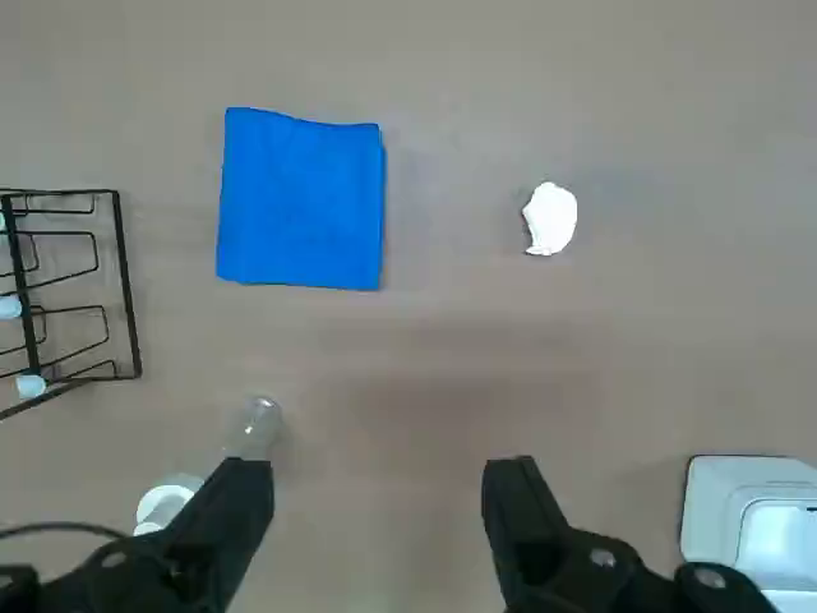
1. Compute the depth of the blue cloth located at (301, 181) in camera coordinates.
I'd estimate 21.6 in.
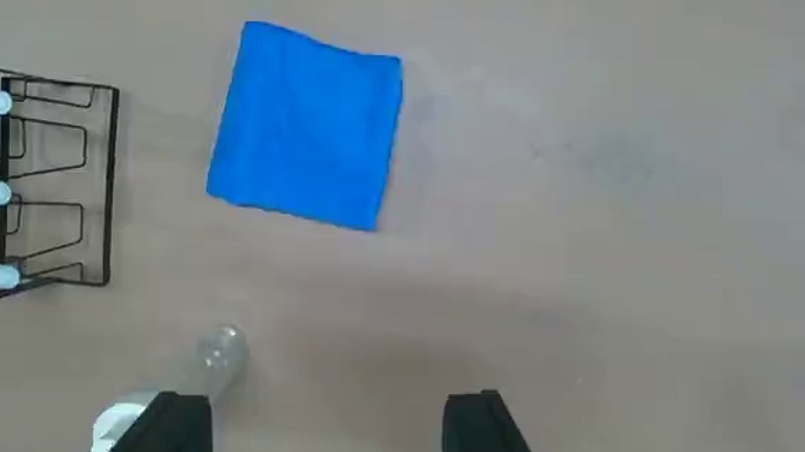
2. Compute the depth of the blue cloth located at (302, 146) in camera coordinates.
I'd estimate 22.8 in.
